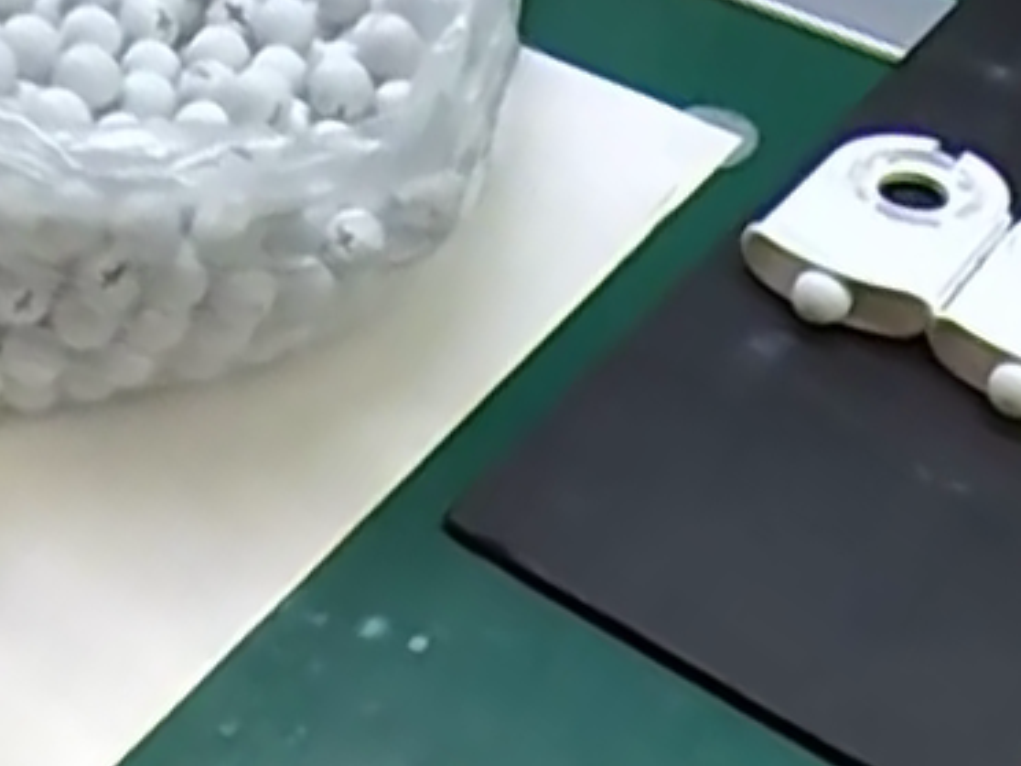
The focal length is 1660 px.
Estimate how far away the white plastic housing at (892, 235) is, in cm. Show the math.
Endpoints: (941, 144), (801, 320)
Actual size ≈ 6.4 cm
Size in pixels = sqrt((941 - 801)^2 + (320 - 144)^2) = 225 px
Distance from the camera = focal length * actual size / size in pixels = 1660 * 6.4 / 225 = 47.2 cm
